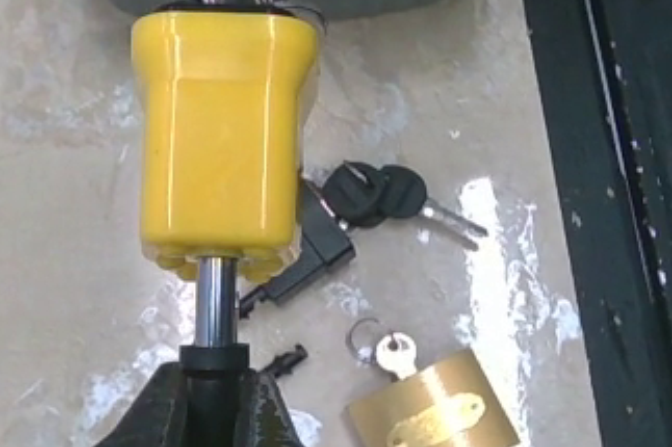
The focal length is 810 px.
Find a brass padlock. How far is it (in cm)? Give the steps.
Position in the image: (437, 425)
Edge pixels: (360, 436), (483, 374)
Size in the image = √((483 − 360)² + (436 − 374)²) = 138 px
Physical size ≈ 6.4 cm
Distance from the camera = focal length × physical size / size in the image = 810 × 6.4 / 138 = 37.6 cm
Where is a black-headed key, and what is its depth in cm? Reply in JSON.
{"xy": [404, 198], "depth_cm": 40.9}
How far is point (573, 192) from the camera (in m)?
0.42
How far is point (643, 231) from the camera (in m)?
0.41
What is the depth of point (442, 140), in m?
0.43
